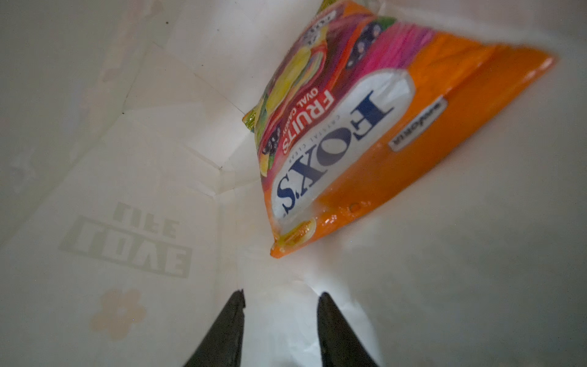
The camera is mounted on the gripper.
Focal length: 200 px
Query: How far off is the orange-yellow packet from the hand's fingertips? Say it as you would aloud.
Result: Ten centimetres.
